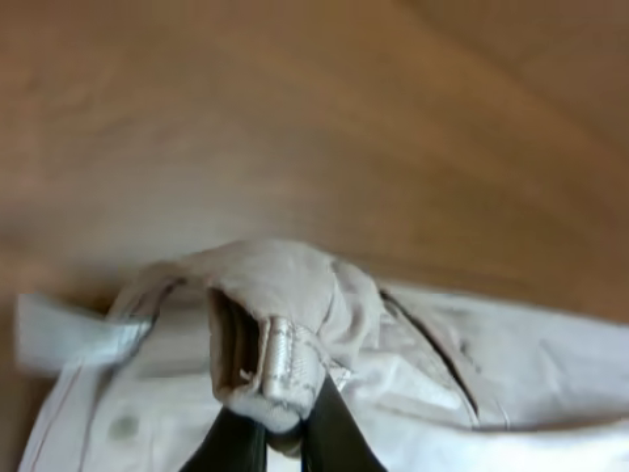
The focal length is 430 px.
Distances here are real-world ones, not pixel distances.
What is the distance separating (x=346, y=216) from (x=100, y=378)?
237mm

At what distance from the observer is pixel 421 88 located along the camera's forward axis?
1.525 feet

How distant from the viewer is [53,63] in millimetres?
284

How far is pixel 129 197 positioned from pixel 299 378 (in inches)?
10.27

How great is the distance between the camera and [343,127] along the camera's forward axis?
405mm

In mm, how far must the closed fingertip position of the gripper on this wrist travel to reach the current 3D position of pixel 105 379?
215

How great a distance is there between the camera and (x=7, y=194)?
0.260m

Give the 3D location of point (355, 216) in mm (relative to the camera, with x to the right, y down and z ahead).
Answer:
(37, -18, 398)

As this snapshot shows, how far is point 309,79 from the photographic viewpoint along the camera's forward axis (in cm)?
39.2

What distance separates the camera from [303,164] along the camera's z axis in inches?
14.84

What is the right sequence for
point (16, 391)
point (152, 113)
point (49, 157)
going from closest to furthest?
point (16, 391), point (49, 157), point (152, 113)

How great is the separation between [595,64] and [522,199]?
17.8 cm

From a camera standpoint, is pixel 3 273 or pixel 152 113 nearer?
pixel 3 273

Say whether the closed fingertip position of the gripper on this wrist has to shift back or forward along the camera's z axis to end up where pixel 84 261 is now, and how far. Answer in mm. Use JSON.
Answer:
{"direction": "forward", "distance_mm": 184}

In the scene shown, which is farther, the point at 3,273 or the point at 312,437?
the point at 3,273

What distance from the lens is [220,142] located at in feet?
1.115

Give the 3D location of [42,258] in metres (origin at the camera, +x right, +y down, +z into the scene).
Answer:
(-0.178, 0.015, 0.266)

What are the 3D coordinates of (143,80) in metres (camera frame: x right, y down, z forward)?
(-0.130, -0.118, 0.314)

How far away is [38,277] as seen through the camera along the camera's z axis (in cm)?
26.3

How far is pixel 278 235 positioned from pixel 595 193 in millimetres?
494

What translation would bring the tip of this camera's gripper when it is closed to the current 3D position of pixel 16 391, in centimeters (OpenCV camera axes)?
(-17.8, 6.2, 15.5)

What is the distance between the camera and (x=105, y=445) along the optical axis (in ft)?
0.823

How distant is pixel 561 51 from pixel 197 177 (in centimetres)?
45.2

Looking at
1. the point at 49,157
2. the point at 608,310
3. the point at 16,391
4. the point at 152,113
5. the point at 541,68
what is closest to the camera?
the point at 16,391

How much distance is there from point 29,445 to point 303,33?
0.384m

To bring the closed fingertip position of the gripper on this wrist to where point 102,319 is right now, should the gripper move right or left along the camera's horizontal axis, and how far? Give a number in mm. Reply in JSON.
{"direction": "left", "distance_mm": 136}

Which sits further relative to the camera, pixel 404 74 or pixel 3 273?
pixel 404 74
